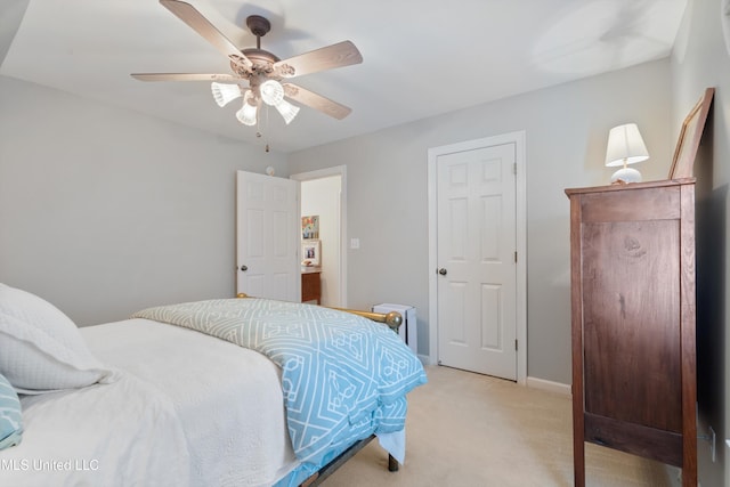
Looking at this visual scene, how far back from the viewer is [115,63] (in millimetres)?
2301

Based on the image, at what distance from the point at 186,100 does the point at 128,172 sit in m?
0.84

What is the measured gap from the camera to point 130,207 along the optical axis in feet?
10.1

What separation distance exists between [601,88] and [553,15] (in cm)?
95

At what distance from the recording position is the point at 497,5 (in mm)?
1776

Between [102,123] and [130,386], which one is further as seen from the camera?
[102,123]

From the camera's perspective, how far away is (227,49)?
1.69m

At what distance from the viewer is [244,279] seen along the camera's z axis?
12.3ft

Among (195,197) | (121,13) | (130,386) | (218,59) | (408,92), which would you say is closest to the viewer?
(130,386)

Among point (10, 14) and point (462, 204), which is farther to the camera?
point (462, 204)

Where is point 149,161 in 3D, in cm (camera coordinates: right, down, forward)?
(-199, -76, 321)

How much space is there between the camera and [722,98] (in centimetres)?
128

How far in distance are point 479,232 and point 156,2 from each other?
2.67m

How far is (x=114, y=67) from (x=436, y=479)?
3185 mm

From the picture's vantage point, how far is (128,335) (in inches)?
60.3

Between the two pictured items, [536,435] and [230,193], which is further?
[230,193]

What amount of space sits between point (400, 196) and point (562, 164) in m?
1.44

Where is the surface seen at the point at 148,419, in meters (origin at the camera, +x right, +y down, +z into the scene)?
(-0.54, 0.44, 0.87)

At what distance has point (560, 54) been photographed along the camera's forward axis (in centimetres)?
223

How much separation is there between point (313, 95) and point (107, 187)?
2105mm

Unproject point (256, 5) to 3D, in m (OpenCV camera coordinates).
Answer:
(-0.55, -1.20, 1.75)

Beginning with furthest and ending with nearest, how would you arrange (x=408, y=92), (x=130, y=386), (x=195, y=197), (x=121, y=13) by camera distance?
(x=195, y=197) > (x=408, y=92) > (x=121, y=13) > (x=130, y=386)

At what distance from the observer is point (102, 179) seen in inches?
115
